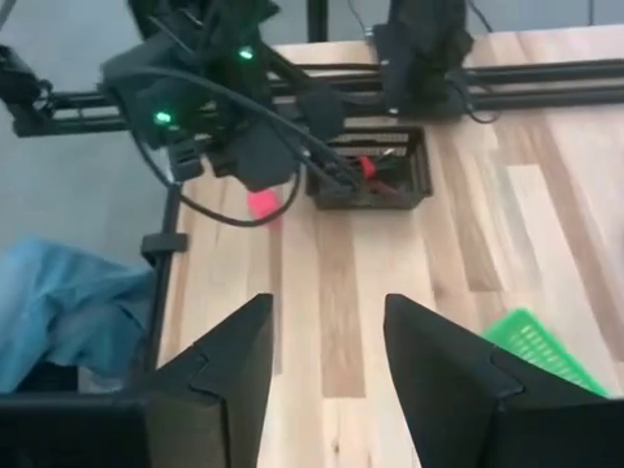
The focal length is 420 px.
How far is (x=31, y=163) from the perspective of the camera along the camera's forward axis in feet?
5.71

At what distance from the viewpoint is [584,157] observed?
0.61 m

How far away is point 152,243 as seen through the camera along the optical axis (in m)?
0.55

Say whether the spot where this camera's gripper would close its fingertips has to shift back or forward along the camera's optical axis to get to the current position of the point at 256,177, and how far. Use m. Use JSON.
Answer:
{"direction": "forward", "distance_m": 0.292}

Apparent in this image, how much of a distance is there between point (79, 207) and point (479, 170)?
1.53 m

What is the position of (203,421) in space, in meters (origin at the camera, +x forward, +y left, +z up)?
(0.049, 0.013, -0.022)

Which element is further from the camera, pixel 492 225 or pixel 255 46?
pixel 492 225

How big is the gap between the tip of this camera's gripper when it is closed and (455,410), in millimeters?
44

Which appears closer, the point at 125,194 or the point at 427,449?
the point at 427,449

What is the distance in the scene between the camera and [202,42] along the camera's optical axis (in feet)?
0.98

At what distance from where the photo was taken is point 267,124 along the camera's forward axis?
392 millimetres

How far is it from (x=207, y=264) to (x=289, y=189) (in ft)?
0.51

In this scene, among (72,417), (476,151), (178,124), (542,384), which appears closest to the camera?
(72,417)

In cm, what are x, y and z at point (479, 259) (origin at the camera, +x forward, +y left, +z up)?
(53.1, -20.5, -3.1)

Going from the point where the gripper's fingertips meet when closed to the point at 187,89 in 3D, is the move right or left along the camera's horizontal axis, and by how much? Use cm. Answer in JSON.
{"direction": "left", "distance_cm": 10.2}

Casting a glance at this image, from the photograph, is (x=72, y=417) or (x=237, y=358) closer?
(x=72, y=417)

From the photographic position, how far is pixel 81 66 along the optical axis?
2083 millimetres

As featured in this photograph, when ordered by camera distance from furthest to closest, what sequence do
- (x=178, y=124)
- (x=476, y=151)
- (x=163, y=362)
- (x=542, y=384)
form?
(x=476, y=151) → (x=163, y=362) → (x=178, y=124) → (x=542, y=384)

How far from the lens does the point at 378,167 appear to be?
1.920 ft

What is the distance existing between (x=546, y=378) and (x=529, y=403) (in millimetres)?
10

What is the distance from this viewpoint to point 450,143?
629mm

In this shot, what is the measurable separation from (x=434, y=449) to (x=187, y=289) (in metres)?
0.48

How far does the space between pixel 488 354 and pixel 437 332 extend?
11mm

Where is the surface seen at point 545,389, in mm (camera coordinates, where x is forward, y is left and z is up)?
(62, -33, -22)

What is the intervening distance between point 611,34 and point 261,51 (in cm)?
68.9

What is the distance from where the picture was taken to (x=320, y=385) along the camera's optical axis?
1.504 ft

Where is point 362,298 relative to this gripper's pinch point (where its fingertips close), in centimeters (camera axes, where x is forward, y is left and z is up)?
(39.9, -5.4, -5.8)
